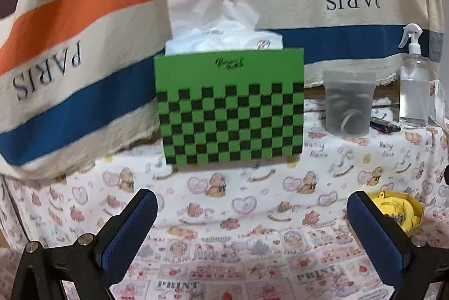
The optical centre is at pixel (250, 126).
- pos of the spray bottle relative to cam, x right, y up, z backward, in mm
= (331, 80, -364)
